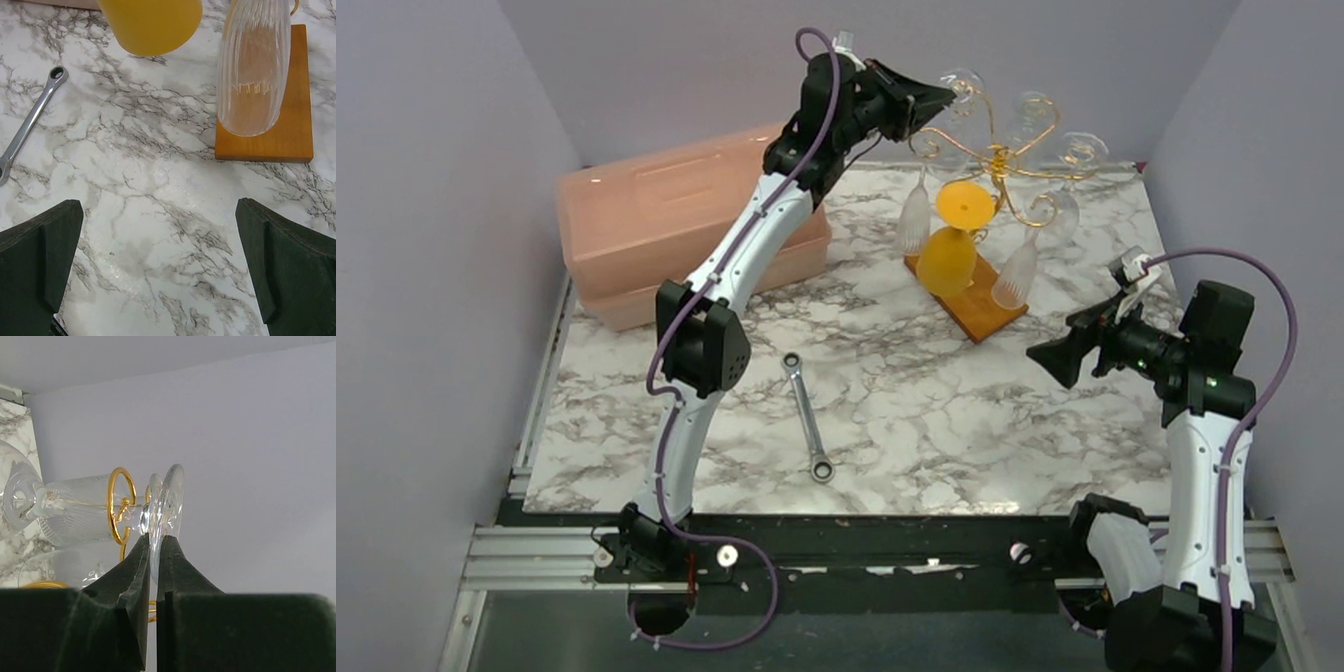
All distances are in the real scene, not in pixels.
The distance from the spot at <272, 404> to the spot at <288, 456> is 4.6 inches.
The distance from the spot at <176, 415> to the spot at <65, 404> is 10.5 inches.
The distance from the spot at <258, 353> to the spot at <127, 561> is 23.8 inches.
Along the camera's viewing axis, the spot at <8, 371> is 20.5 inches out.
Seen from the camera, the spot at <65, 404> lies at a depth of 25.8 inches.
The range from the camera to the spot at <127, 561> is 4.0 inches.
From where the picture was taken, the spot at <288, 456> is about 23.2 inches away.
Along the camera's viewing axis, the spot at <258, 353> is 22.2 inches out.
